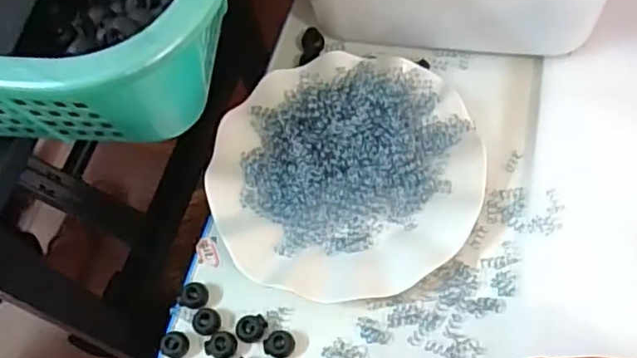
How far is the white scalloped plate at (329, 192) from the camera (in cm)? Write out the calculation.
Opposite edges: (205, 176), (486, 176)
Actual span: about 19.4 cm
Apparent span = 486 - 205 = 281 px
Focal length: about 600 px
Distance from the camera = focal length * actual span / apparent span = 600 * 19.4 / 281 = 41.4 cm
